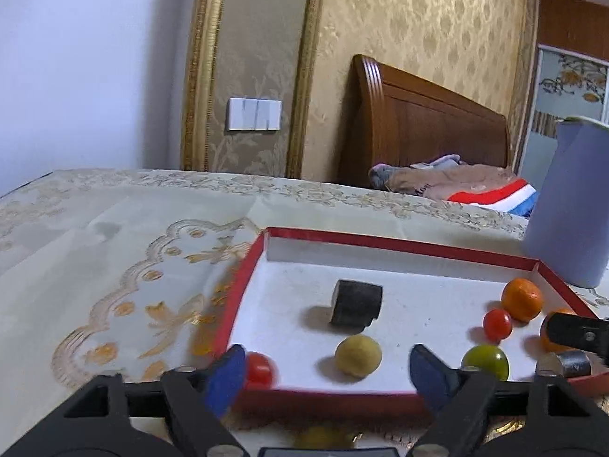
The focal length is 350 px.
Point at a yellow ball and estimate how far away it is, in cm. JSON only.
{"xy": [359, 353], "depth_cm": 21.1}
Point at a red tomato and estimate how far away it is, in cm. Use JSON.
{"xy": [496, 323], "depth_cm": 26.2}
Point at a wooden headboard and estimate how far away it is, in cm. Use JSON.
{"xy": [408, 119], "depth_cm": 132.3}
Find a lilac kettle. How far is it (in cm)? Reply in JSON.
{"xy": [595, 186], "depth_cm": 36.3}
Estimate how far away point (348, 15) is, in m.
1.01
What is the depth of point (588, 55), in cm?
224.4
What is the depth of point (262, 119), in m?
0.92
